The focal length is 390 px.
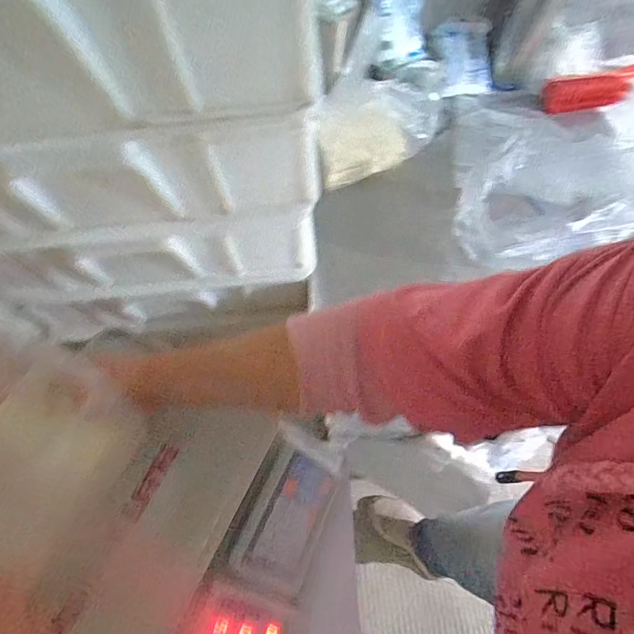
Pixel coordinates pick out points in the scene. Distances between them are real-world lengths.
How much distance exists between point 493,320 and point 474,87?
90.0cm

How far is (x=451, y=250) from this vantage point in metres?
0.660

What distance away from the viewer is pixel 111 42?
9.35 inches

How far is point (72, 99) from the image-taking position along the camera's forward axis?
0.267m

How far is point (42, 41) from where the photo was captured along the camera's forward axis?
23.5cm

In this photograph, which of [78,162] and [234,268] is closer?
[78,162]

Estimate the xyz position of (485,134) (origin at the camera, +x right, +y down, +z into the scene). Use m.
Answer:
(0.348, -0.376, 0.814)

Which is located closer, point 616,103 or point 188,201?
point 188,201

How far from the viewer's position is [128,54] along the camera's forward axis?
0.805 ft

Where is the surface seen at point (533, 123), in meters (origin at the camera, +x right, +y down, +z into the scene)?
(0.469, -0.419, 0.857)

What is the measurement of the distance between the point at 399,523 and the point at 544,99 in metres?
1.142

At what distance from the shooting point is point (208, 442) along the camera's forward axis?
41.7 cm

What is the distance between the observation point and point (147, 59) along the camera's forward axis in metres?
0.249

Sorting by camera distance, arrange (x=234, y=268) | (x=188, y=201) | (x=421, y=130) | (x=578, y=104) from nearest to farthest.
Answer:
(x=188, y=201) → (x=234, y=268) → (x=421, y=130) → (x=578, y=104)

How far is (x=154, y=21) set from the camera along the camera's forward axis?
0.228 m

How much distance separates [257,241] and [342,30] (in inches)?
21.14

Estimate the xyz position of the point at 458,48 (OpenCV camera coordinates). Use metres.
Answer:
(0.333, -0.632, 0.930)

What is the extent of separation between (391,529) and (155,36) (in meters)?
1.235

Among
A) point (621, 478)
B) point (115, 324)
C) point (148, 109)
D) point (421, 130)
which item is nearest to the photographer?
point (621, 478)

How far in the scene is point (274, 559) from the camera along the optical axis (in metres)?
0.409

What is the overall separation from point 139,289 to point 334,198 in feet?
1.117

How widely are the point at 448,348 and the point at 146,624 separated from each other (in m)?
0.345
